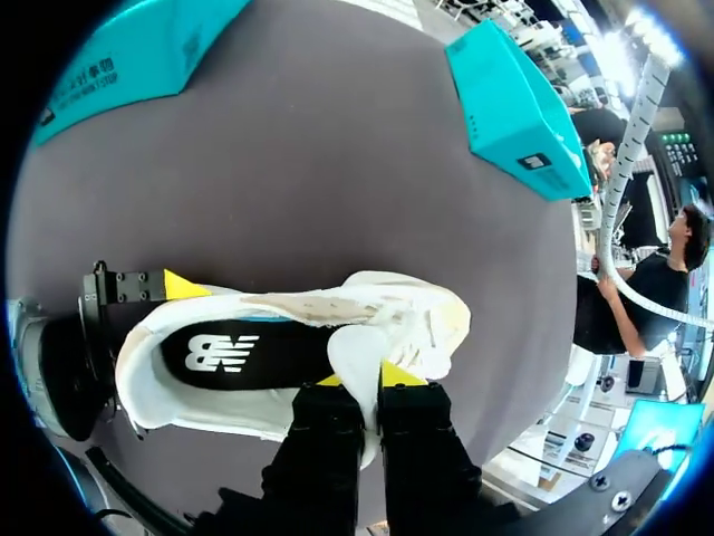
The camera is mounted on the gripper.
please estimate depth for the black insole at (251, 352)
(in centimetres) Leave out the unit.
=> 15.1
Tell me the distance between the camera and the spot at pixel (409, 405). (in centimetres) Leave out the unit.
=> 7.8
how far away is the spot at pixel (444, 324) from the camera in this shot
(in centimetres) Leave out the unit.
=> 19.2
